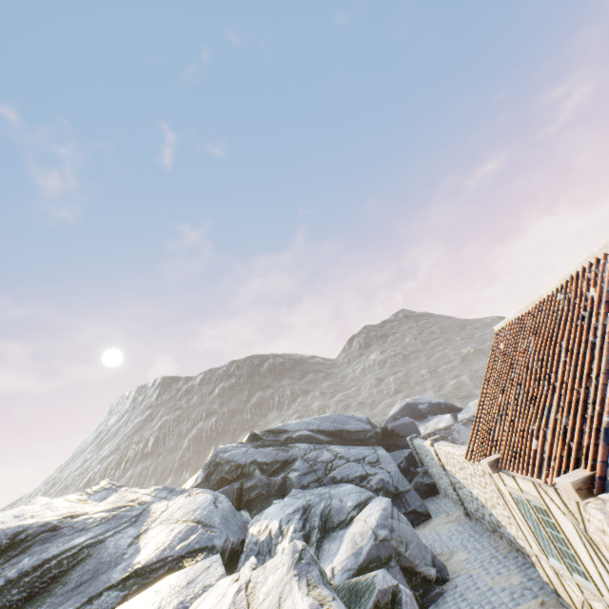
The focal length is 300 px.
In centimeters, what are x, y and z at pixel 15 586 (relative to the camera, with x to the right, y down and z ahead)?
(-774, 756, 816)

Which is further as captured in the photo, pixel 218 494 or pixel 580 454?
pixel 218 494

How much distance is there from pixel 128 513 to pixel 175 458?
249 feet

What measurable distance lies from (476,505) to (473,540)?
110cm

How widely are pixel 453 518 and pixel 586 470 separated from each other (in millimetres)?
11993

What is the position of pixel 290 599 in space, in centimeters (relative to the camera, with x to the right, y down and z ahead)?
(-19, 404, 416)

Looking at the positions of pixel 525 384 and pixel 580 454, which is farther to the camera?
pixel 525 384

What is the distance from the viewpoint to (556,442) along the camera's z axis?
5148 millimetres

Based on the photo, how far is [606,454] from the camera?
160 inches

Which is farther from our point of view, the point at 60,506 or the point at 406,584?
the point at 60,506

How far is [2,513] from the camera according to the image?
1234cm

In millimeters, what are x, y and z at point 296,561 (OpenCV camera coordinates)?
(-131, 4174, 4938)

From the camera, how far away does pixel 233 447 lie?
65.0 feet

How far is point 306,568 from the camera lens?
15.8 feet

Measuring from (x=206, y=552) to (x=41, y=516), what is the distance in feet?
24.3

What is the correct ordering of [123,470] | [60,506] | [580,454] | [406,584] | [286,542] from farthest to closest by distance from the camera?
[123,470] → [60,506] → [286,542] → [406,584] → [580,454]

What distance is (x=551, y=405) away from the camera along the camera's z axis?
5.66 metres

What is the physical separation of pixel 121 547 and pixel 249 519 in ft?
17.8

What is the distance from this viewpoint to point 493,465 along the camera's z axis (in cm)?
676

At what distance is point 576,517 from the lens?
189 inches

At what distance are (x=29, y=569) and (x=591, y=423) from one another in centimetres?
1392

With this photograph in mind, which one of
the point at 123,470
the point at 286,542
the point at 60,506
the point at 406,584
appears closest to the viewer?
the point at 406,584

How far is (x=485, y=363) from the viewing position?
208 feet
